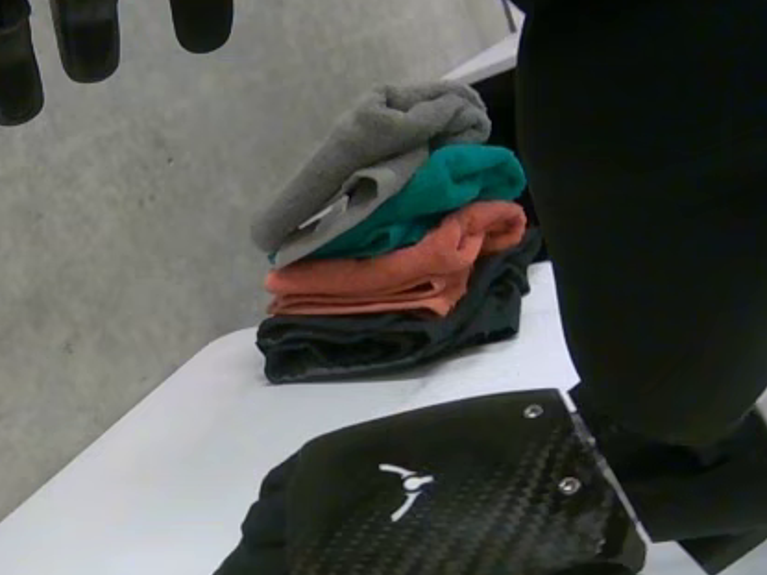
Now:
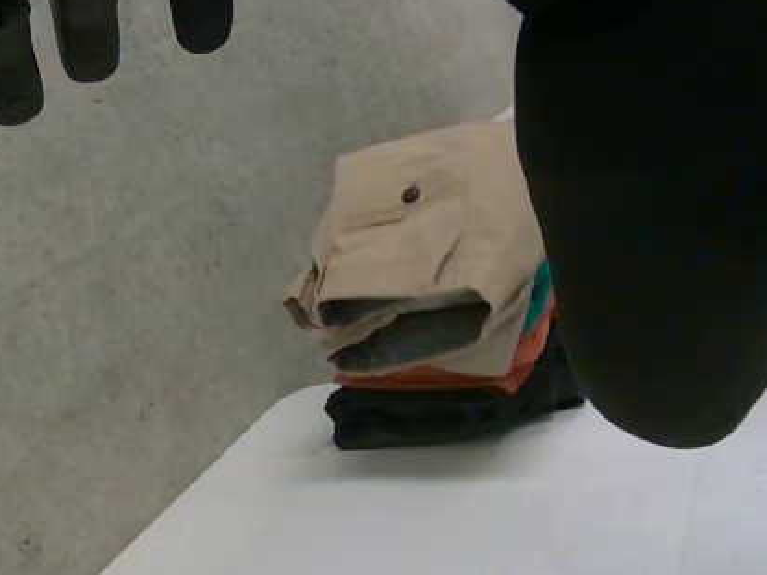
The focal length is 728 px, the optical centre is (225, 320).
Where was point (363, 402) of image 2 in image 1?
[296, 329]
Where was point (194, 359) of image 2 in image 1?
[125, 293]
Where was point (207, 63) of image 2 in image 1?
out of view
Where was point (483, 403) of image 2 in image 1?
[414, 329]
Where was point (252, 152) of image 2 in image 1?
[192, 86]
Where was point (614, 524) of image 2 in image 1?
hidden
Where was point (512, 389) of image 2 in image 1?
[443, 311]
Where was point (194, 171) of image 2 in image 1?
[131, 99]
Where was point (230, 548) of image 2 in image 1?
[153, 478]
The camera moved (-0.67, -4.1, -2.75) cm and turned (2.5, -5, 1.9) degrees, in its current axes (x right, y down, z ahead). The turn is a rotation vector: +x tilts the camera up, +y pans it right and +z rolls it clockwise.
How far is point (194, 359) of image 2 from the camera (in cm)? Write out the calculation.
Match in image 1: (125, 293)
Lens distortion: small
With the camera's turn undone = (125, 293) rotated by (-2.5, 5, -1.9) degrees = (189, 327)
Shift in y = 327 - 359 = -32 px
Pixels from centre = 327 - 320 = 7 px
Depth = (focal length * move down - pixels from centre * move ahead) / shift = (728 * (-4.1) - 7 * (-2.75)) / (-32) = (-2984.8 - (-19.25)) / (-32) = -2965.55 / (-32) = 92.7 cm
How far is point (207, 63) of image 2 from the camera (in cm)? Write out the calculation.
Match in image 1: out of view, so can't triangulate
Depth by eye ~ 107.8 cm
